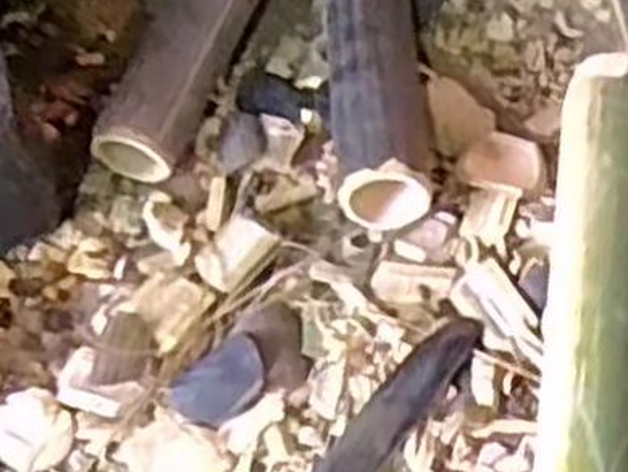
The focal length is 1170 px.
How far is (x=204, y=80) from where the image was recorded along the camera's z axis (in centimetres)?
79.2

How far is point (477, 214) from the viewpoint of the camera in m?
0.73

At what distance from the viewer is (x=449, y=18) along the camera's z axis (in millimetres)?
817

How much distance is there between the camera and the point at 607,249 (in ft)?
1.93

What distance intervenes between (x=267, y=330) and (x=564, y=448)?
226 millimetres

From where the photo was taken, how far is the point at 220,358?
70.6 centimetres

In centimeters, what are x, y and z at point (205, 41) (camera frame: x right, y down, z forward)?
(-6.8, -12.5, 78.2)

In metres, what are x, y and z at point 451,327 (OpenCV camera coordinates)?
(0.082, 0.054, 0.690)

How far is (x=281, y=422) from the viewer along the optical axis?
678 mm

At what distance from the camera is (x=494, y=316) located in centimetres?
68.9

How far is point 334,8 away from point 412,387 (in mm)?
254

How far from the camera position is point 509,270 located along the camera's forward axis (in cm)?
70.5

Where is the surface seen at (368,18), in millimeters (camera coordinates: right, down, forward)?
(36, -136, 750)

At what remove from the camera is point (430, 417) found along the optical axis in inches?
26.01

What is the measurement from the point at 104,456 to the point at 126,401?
0.03m
